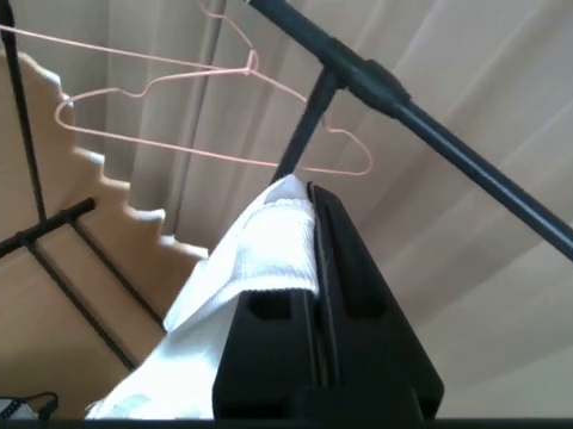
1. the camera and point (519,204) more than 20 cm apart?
yes
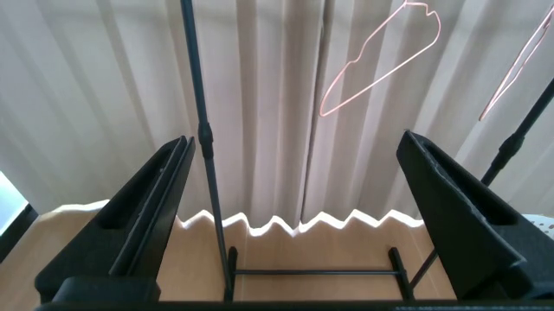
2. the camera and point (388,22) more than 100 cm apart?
no
